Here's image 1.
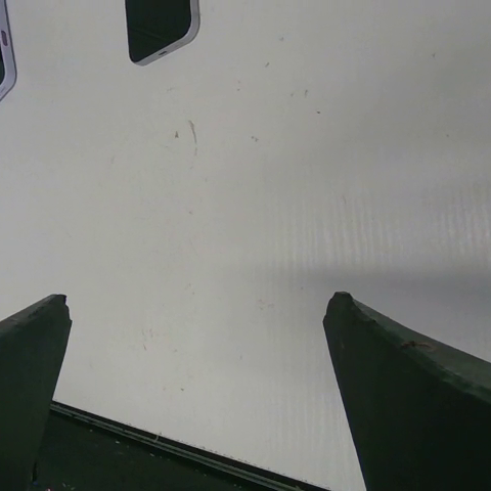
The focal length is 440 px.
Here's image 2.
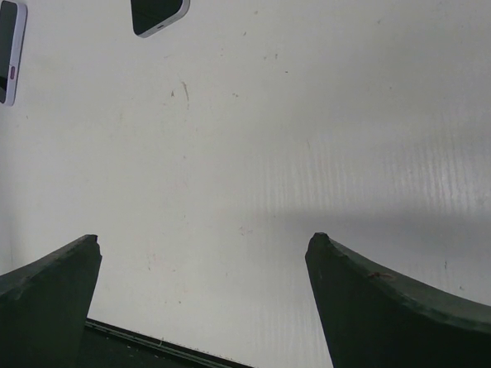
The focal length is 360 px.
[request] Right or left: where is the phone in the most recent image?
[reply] left
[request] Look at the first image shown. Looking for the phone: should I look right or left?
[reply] left
